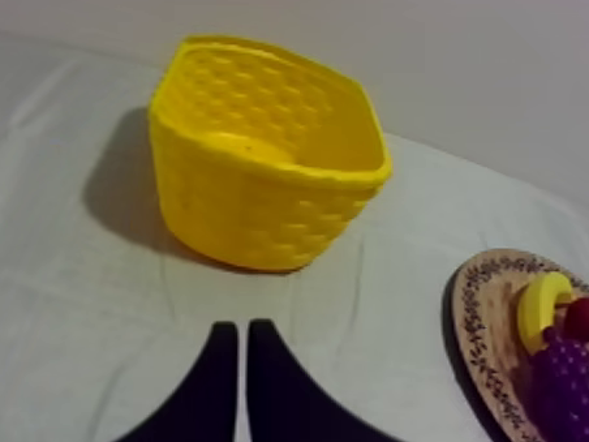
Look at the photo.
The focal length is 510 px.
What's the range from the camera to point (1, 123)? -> 458 mm
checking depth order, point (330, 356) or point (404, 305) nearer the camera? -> point (330, 356)
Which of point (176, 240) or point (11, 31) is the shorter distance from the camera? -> point (176, 240)
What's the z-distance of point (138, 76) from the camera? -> 625 mm
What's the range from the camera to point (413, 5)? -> 621 mm
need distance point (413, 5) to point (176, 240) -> 452 mm
